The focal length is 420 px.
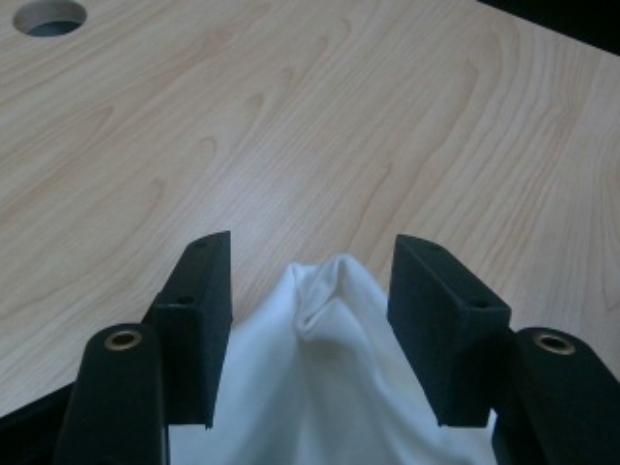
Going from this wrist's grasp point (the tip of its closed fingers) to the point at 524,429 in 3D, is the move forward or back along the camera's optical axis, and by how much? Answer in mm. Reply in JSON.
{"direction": "back", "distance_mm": 51}

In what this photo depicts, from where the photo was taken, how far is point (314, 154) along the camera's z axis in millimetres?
246

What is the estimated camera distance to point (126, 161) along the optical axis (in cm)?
22.2

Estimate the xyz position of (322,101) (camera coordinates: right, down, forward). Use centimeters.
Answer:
(0.7, -8.4, 27.3)

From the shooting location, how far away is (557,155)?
276 millimetres

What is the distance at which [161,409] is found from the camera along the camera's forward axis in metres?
0.05

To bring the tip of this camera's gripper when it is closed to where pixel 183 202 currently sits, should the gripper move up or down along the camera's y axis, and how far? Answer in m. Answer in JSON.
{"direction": "up", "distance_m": 0.023}

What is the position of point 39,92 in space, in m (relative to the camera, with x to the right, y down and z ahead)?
(-0.165, -0.086, 0.242)

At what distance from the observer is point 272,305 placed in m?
0.18

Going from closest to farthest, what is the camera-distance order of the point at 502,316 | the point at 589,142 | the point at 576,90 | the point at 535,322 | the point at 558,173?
the point at 502,316, the point at 535,322, the point at 558,173, the point at 589,142, the point at 576,90

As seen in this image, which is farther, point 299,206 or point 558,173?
point 558,173

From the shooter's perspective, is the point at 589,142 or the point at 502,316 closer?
the point at 502,316

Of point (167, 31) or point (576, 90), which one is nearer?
point (167, 31)

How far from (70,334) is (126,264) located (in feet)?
0.13

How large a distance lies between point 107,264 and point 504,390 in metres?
0.17

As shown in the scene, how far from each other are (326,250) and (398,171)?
7.2 cm

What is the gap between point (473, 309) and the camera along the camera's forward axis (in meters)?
0.07

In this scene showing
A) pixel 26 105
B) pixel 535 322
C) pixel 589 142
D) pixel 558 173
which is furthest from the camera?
pixel 589 142

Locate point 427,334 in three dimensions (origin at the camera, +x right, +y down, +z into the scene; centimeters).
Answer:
(2.3, 2.0, 8.6)

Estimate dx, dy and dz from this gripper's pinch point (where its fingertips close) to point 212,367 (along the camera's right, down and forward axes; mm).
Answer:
(-17, 17, -37)

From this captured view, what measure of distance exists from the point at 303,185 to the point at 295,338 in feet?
0.30

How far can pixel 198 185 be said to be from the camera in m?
0.22

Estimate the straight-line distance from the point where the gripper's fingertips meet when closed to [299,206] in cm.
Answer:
11.2

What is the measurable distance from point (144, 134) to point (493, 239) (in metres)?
0.20

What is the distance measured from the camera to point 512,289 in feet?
0.71

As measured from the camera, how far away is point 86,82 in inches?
9.91

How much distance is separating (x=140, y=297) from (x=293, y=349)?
72 millimetres
